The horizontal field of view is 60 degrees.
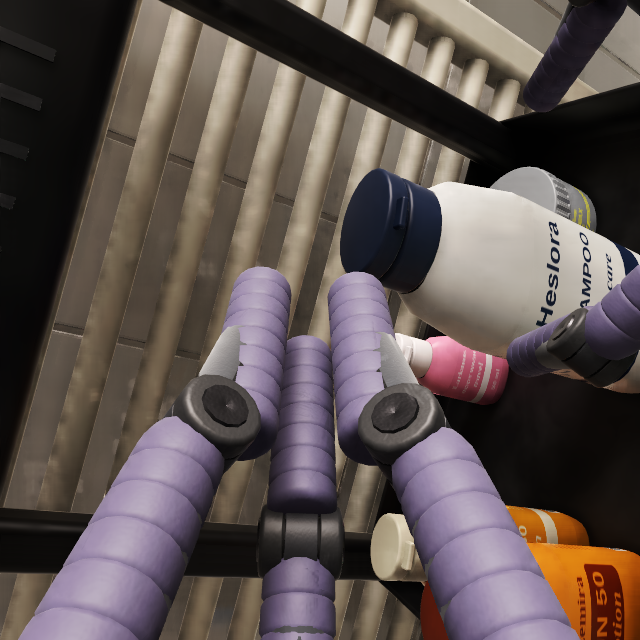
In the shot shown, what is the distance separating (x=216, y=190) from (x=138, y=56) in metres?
0.14

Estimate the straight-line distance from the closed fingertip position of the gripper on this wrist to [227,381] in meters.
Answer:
0.04

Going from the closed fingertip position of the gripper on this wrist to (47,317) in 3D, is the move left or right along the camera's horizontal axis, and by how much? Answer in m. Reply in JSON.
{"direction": "left", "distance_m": 0.055}

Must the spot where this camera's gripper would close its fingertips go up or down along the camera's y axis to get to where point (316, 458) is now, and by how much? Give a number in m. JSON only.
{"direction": "down", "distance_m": 0.023}

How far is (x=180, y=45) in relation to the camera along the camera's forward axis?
34.9cm

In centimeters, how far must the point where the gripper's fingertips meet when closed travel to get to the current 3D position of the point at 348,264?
9.4

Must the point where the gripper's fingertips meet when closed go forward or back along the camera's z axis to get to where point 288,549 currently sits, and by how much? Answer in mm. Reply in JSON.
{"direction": "back", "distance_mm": 26}

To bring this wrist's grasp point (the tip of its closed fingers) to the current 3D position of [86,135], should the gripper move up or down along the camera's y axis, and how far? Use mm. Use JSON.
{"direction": "up", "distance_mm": 43}

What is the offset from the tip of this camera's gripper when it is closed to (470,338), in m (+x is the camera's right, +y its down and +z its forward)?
(0.066, 0.003, 0.104)

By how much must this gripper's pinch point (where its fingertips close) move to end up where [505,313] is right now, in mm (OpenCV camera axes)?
(78, -8, 96)

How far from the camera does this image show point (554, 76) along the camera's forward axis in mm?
191

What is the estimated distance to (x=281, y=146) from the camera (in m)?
0.39

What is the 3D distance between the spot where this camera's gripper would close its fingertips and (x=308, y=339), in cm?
1.0

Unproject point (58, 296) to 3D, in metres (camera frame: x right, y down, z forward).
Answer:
(-0.158, -0.014, 0.336)

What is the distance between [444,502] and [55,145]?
9.9cm

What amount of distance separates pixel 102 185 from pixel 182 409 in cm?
38.4

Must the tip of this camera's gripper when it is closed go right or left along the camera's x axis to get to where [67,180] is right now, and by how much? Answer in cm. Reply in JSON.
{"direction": "left", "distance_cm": 4.9}

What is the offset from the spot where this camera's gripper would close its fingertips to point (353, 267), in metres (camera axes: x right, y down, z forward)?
(0.016, -0.025, 0.085)

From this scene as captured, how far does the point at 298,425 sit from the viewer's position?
11.8 centimetres

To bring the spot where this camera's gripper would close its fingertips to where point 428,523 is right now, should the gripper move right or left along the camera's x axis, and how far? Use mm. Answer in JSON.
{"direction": "right", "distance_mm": 17}
